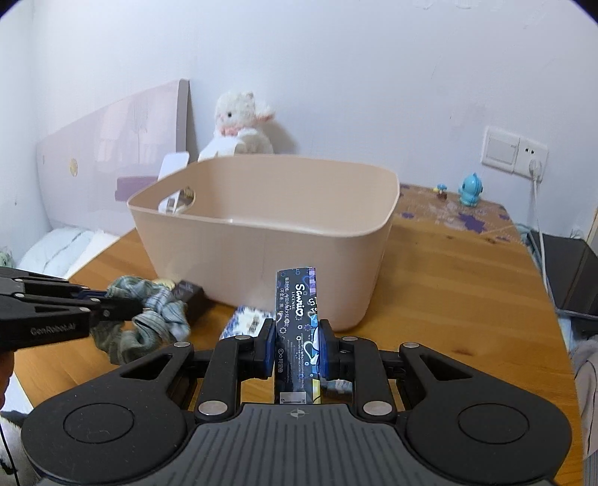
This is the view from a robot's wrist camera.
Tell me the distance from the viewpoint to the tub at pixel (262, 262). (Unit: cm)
roughly 22.9 cm
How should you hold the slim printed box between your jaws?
Grip it gently but securely by its sides so that it doesn't get crushed or slip.
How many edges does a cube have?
Twelve edges.
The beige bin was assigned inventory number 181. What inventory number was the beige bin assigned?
The beige bin was assigned inventory number 181.
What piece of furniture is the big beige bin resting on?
The beige bin is resting on a wooden table.
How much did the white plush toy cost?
I can't tell its price from the photo.
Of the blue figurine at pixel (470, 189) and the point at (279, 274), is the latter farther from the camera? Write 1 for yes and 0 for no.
0
